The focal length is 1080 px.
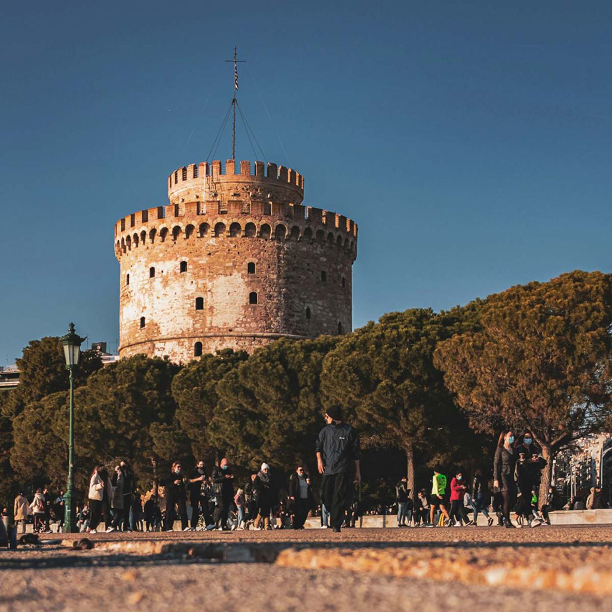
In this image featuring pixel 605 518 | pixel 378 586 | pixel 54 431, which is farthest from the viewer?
pixel 54 431

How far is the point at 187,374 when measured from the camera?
4644 cm

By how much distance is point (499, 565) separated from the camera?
5449 mm

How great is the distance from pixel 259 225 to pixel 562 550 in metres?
51.3

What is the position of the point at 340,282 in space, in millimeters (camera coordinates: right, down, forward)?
(1948, -1282, 60219)

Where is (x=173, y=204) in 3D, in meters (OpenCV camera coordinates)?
(-7.33, -5.61, 59.56)

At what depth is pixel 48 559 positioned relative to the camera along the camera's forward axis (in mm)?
8070

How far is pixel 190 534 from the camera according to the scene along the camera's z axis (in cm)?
1702

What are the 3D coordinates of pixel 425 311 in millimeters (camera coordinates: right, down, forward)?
(4486, 190, 40469)

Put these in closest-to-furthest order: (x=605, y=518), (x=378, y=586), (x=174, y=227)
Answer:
1. (x=378, y=586)
2. (x=605, y=518)
3. (x=174, y=227)

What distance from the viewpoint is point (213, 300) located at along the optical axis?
5675 centimetres

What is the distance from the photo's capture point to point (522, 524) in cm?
1788

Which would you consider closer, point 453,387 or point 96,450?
point 453,387

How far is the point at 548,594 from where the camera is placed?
15.0ft

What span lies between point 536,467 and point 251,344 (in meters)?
40.6

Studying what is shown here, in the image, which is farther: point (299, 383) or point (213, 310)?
point (213, 310)

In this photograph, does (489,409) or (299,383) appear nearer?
(489,409)

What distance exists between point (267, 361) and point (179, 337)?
52.2ft

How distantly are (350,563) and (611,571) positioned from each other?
1.78 metres

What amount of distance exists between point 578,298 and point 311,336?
86.7ft

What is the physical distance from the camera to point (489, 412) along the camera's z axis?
33469 mm

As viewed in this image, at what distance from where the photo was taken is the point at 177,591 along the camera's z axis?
16.9 ft

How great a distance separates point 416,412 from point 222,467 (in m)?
17.7
